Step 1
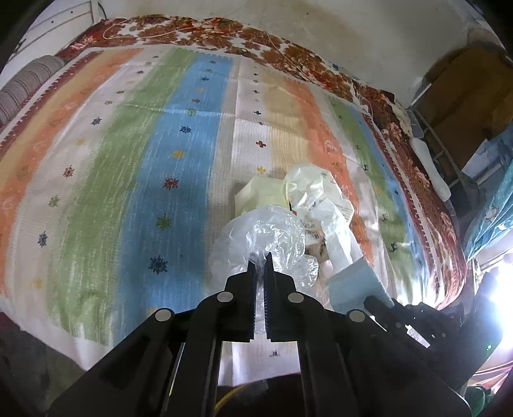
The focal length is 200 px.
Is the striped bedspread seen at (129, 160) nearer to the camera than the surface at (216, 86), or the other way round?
the striped bedspread seen at (129, 160)
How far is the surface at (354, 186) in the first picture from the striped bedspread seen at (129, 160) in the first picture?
45.5 centimetres
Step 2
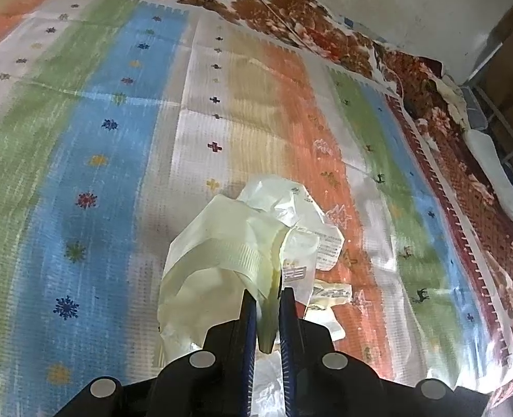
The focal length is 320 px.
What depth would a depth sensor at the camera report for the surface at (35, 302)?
22.0 centimetres
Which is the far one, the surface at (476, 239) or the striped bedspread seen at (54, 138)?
the surface at (476, 239)
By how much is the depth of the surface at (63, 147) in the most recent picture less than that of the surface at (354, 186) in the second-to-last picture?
10.0 centimetres
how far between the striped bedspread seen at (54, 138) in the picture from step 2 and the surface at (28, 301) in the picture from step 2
19.6 centimetres
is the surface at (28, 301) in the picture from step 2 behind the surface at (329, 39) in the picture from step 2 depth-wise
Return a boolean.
false
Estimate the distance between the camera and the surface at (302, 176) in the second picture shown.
46.8 centimetres
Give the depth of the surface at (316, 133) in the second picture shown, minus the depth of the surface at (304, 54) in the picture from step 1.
-19.8 centimetres
